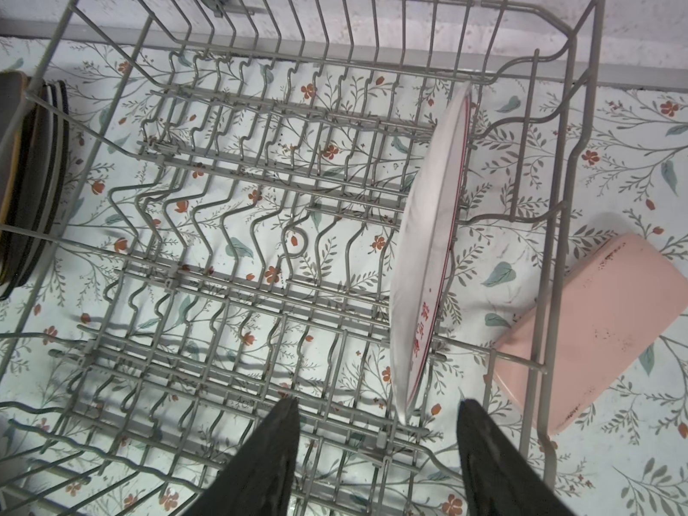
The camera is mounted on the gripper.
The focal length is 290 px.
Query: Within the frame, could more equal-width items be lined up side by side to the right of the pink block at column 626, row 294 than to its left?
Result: no
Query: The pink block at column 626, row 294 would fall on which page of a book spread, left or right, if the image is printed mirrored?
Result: left
